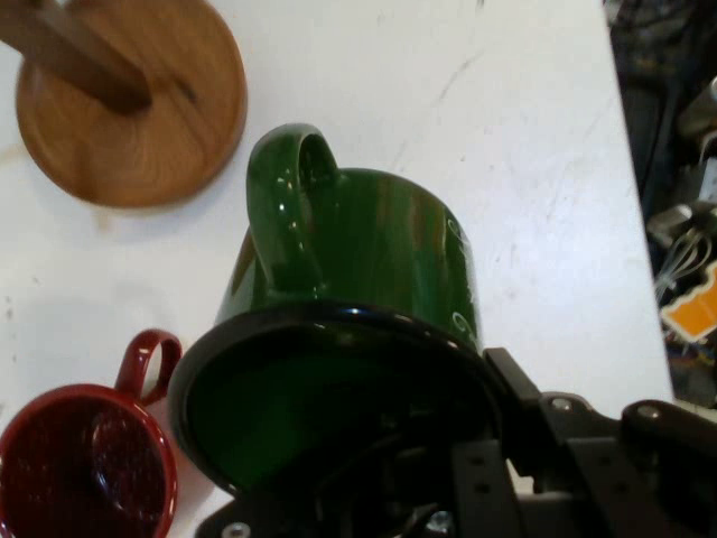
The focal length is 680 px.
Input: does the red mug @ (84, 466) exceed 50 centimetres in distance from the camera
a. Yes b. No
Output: b
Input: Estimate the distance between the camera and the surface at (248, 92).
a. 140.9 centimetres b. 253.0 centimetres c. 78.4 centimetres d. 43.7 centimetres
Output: d
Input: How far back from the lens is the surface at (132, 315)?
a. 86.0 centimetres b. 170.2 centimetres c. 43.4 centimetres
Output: c
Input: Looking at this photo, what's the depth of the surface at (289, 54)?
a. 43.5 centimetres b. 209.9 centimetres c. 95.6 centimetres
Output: a
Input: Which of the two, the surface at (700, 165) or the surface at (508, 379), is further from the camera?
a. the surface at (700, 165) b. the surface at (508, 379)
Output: a
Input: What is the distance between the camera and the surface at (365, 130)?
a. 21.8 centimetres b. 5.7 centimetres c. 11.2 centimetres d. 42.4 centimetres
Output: d
